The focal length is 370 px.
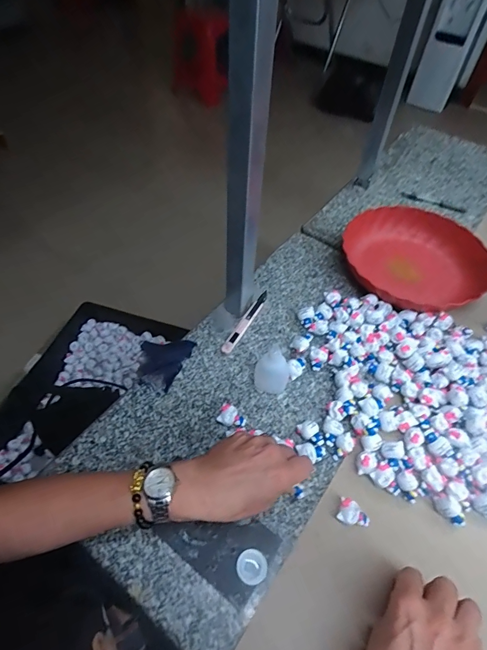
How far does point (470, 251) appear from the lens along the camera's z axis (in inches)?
25.44

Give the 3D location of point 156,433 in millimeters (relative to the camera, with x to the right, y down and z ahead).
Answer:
(-110, 137, 466)

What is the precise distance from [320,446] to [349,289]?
0.29 metres

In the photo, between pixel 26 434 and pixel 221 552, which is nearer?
pixel 221 552

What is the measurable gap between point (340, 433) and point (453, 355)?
8.56 inches

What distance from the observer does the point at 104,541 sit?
39.2 centimetres

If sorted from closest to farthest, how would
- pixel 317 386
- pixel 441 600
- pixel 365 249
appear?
pixel 441 600 < pixel 317 386 < pixel 365 249

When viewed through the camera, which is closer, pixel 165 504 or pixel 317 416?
pixel 165 504

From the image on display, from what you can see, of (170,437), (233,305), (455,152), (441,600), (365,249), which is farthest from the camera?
(455,152)

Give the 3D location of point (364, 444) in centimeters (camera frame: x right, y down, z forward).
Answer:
(14.8, 14.6, 45.1)

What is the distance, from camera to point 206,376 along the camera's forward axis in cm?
52.0

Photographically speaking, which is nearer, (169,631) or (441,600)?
(441,600)

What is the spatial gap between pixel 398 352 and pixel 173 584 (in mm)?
404

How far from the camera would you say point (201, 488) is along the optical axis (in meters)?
0.34

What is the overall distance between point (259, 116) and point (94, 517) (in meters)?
0.41

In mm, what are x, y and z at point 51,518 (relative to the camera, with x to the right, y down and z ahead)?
(-171, 173, 329)

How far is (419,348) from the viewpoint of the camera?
1.762ft

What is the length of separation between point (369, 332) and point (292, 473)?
0.27 m

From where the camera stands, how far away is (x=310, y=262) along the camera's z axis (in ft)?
2.19

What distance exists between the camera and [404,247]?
2.248ft

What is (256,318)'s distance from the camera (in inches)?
22.84

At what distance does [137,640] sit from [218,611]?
8.5cm

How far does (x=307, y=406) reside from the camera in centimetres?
49.8
